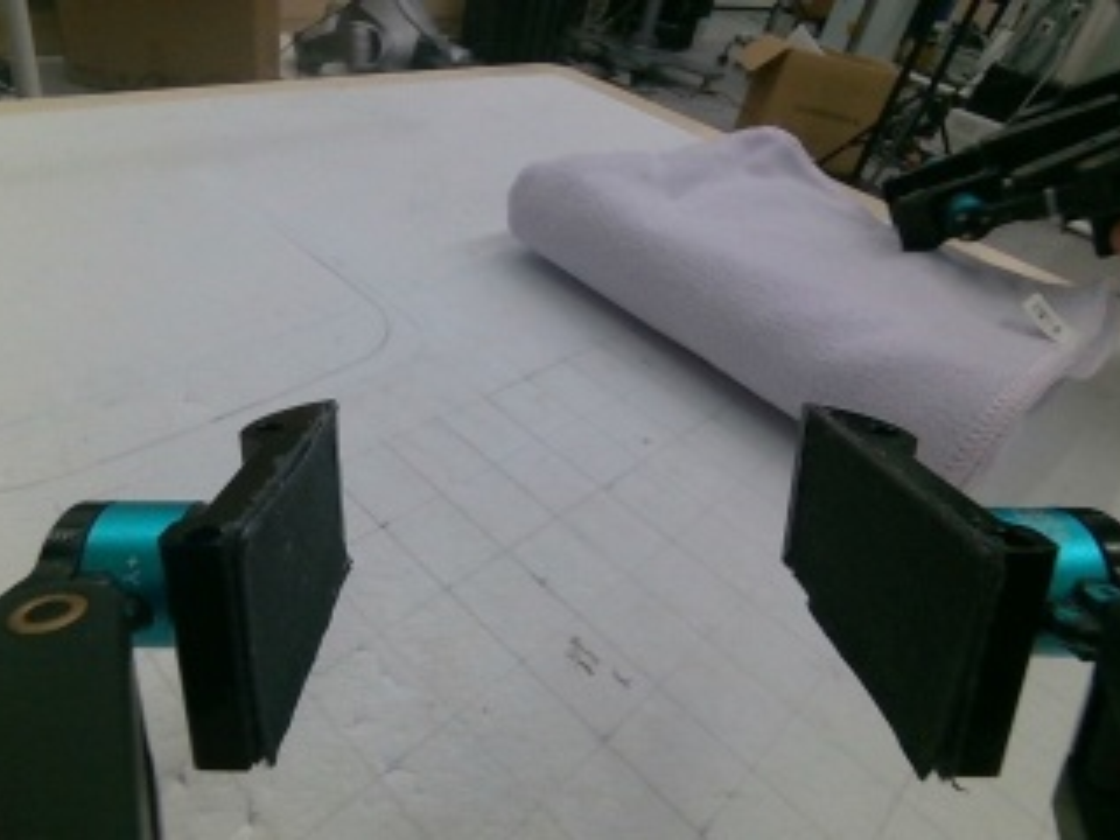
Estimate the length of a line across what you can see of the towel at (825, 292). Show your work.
Actual span ≈ 17.8 cm
Edges: (556, 161), (1040, 397)
Apparent span = √((1040 − 556)² + (397 − 161)²) = 538 px
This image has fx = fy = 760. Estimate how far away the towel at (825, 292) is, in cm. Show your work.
Distance = focal length × actual span / apparent span = 760 × 17.8 / 538 = 25.1 cm
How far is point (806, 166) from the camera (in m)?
0.368
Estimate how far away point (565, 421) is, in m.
0.233
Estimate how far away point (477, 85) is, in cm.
50.1
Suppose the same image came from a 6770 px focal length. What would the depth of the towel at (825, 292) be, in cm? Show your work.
Distance = focal length × actual span / apparent span = 6770 × 17.8 / 538 = 224.0 cm
